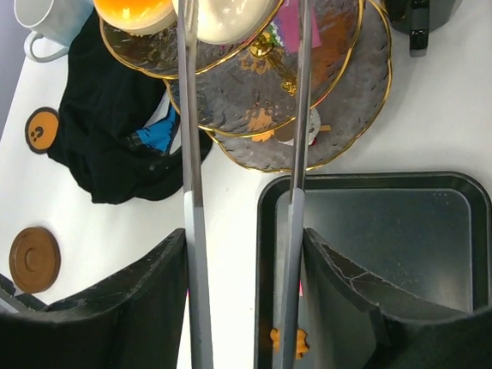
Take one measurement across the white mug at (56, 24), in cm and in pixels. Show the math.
True size ≈ 8.9 cm
Edge pixels: (20, 24), (83, 24)
Size in the image = 83 - 20 = 63 px
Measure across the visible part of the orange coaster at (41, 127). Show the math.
True size ≈ 8.1 cm
Edge pixels: (42, 107), (42, 153)
Size in the image = 153 - 107 = 46 px
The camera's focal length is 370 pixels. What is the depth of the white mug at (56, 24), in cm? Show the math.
Depth = focal length × true size / size in the image = 370 × 8.9 / 63 = 52.3 cm
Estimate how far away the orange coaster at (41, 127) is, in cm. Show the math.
Depth = focal length × true size / size in the image = 370 × 8.1 / 46 = 65.2 cm
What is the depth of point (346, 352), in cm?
7.7
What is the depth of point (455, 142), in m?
0.386
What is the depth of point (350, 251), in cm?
41.9
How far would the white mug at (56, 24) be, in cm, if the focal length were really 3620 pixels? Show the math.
Depth = focal length × true size / size in the image = 3620 × 8.9 / 63 = 511.4 cm
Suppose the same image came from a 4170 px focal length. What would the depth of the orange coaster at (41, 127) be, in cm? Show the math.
Depth = focal length × true size / size in the image = 4170 × 8.1 / 46 = 734.3 cm
